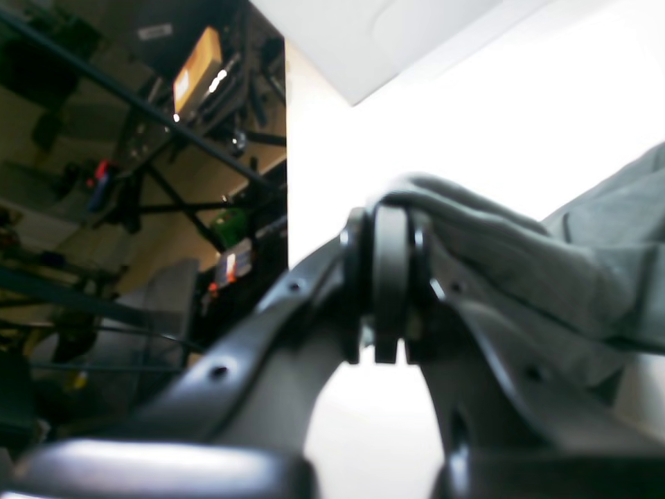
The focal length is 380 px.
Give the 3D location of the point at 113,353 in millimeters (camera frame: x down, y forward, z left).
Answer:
(185, 716, 386)

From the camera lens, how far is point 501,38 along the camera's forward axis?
1.688 ft

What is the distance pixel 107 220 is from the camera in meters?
1.11

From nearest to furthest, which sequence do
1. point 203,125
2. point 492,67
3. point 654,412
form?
point 654,412, point 492,67, point 203,125

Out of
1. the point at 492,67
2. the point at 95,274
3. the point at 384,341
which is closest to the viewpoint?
the point at 384,341

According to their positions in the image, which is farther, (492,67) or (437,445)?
(492,67)

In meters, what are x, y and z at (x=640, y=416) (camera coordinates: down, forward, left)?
(0.130, 0.262, -0.239)

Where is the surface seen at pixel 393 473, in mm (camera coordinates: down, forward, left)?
(239, 392, -65)

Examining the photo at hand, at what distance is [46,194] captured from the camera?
160.15 inches

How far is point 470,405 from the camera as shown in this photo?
0.07 meters

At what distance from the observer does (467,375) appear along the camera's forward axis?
0.229 feet

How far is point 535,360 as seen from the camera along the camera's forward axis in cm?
6.1

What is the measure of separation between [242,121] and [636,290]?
0.81m

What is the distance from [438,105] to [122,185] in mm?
929

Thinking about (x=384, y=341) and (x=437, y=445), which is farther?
(x=437, y=445)

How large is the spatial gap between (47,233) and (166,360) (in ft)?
14.30

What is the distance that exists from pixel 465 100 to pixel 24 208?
15.449 feet

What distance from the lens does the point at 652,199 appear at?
0.26 meters

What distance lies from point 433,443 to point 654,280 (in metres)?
0.25

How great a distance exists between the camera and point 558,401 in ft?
0.17

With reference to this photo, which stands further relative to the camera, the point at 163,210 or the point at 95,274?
the point at 95,274

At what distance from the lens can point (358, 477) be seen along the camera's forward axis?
1.369 feet

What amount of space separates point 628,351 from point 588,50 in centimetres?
35.1
